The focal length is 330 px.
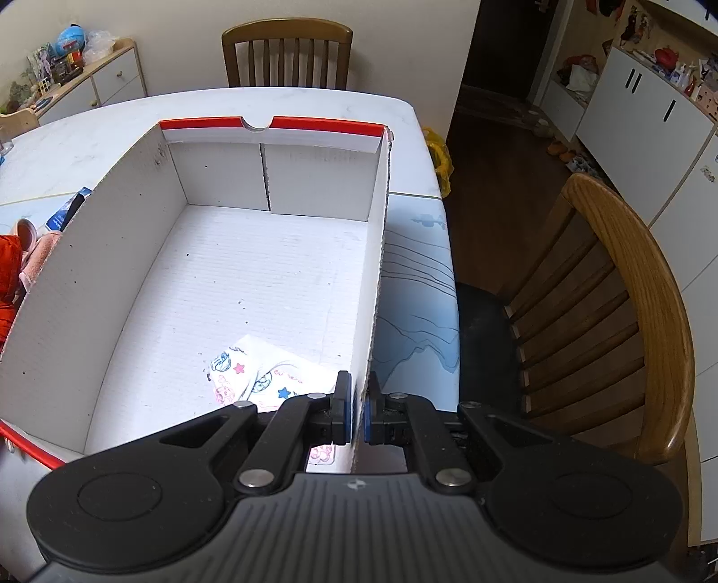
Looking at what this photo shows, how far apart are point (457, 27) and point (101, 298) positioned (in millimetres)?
1239

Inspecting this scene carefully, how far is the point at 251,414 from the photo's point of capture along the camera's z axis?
8.0 centimetres

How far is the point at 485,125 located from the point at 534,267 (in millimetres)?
1897

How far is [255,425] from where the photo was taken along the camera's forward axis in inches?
3.16

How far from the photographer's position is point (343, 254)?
0.287 metres

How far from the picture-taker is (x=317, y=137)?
0.238 m

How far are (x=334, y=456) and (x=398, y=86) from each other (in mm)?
1239

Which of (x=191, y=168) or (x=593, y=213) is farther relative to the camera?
(x=593, y=213)

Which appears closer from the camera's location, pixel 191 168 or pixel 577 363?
pixel 191 168

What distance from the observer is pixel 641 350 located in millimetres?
1021

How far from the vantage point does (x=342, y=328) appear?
0.249 m

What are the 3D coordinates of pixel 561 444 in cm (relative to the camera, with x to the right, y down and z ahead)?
(4.6, 3.4, 5.9)

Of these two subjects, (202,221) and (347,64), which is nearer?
(202,221)

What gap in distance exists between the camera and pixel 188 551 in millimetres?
33

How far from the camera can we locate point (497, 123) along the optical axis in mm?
2017

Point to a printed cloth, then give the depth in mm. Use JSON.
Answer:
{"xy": [255, 381], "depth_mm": 223}

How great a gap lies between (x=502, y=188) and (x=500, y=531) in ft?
5.930

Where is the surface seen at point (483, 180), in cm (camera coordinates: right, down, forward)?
(66.8, -60.0, 159.0)
